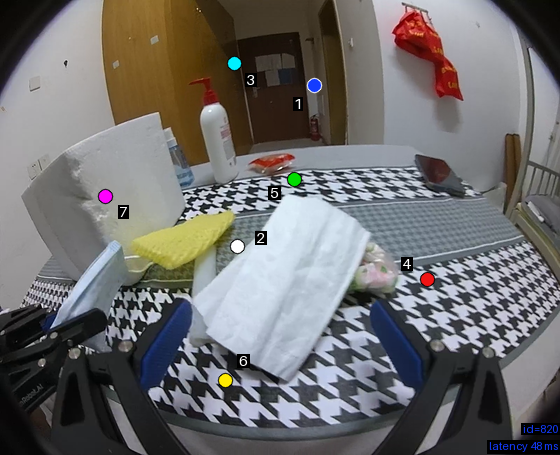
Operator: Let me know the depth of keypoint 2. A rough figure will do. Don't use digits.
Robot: twenty-three centimetres
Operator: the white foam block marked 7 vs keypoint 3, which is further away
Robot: keypoint 3
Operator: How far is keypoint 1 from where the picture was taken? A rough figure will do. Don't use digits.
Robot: two hundred ninety-three centimetres
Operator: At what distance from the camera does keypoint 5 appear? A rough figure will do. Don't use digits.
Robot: thirty-four centimetres
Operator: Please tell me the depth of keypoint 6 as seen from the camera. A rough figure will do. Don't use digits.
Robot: twelve centimetres
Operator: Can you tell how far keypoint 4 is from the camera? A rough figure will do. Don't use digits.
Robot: sixteen centimetres
